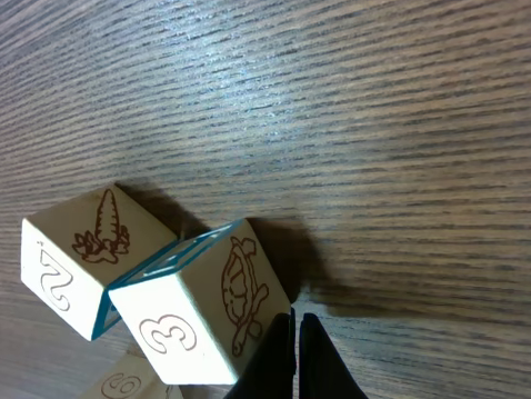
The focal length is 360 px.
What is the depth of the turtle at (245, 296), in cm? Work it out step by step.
Actual span ≈ 2.3 cm
Opposite edges: (240, 239), (249, 335)
Apparent span = sqrt((249 - 240)^2 + (335 - 239)^2) = 96 px
Depth = focal length * actual span / apparent span = 360 * 2.3 / 96 = 8.6 cm
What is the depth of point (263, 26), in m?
0.08
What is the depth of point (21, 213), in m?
0.15
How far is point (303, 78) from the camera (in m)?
0.08
